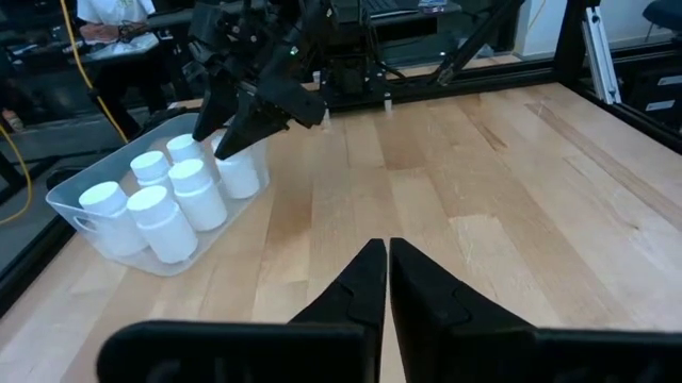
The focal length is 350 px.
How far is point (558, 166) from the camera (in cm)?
39.0
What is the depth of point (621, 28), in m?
1.942
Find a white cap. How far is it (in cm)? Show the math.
Pixel: (150, 165)
Edges: (134, 174), (165, 158)
Size in pixels = √((165 − 134)² + (174 − 158)²) = 35 px
Physical size ≈ 3.7 cm
Distance from the camera = focal length × physical size ÷ size in pixels = 350 × 3.7 ÷ 35 = 37.0 cm
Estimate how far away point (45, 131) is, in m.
2.933
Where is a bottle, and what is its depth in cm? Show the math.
Pixel: (197, 196)
Edges: (181, 162), (214, 228)
Size in pixels = √((214 − 181)² + (228 − 162)²) = 74 px
Physical size ≈ 7.6 cm
Distance from the camera = focal length × physical size ÷ size in pixels = 350 × 7.6 ÷ 74 = 35.9 cm
